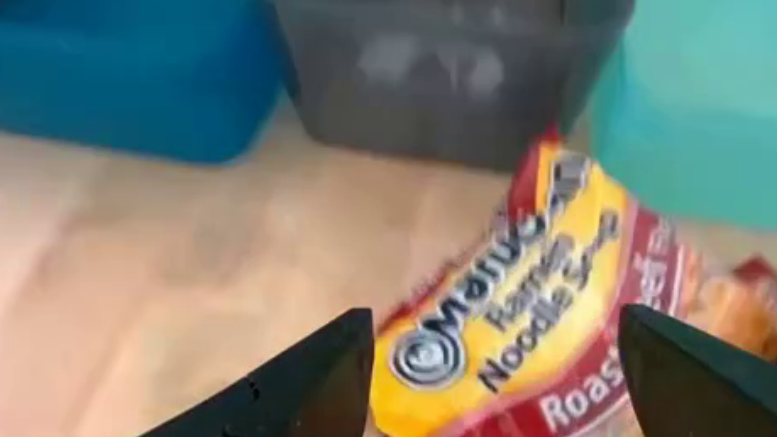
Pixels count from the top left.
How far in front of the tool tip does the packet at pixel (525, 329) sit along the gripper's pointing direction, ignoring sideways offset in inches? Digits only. 1.7
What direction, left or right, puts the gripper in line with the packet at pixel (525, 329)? right
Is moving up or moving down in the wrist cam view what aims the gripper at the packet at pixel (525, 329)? down
